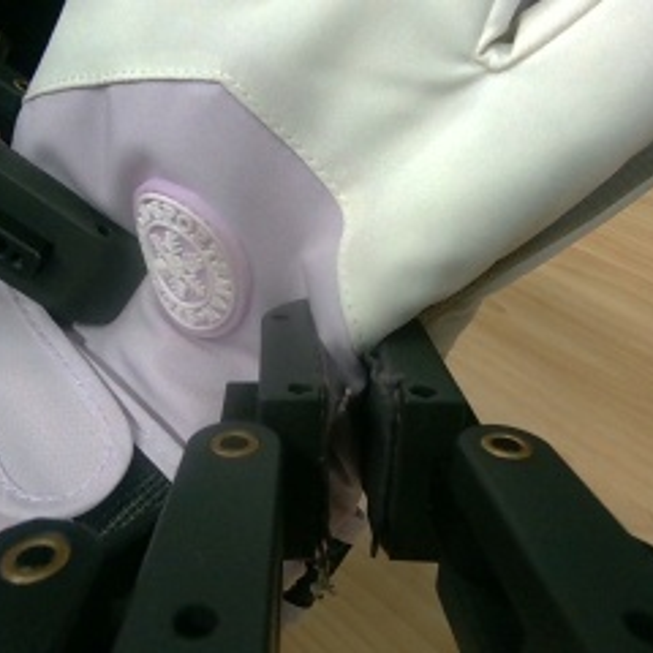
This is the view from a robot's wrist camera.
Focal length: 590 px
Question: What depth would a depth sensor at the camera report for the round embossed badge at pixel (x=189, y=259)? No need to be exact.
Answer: 0.11 m

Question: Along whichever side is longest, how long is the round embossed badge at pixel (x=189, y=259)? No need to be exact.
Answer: 0.03 m

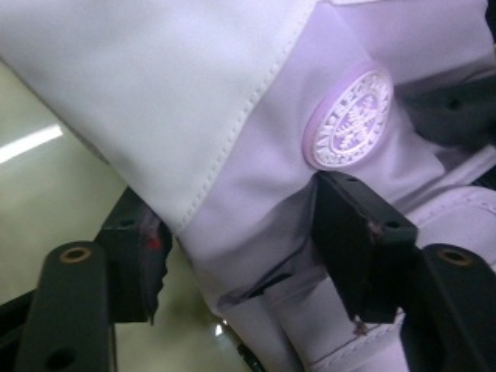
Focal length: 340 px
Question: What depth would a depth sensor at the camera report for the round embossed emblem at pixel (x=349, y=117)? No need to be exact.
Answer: 0.08 m

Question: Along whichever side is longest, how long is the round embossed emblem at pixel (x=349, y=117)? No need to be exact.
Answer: 0.03 m

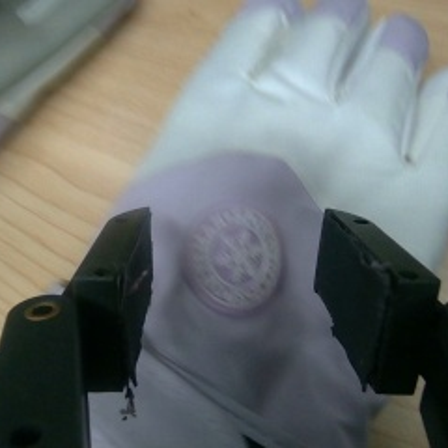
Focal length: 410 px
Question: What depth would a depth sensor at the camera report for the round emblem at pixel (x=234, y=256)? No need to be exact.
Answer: 0.14 m

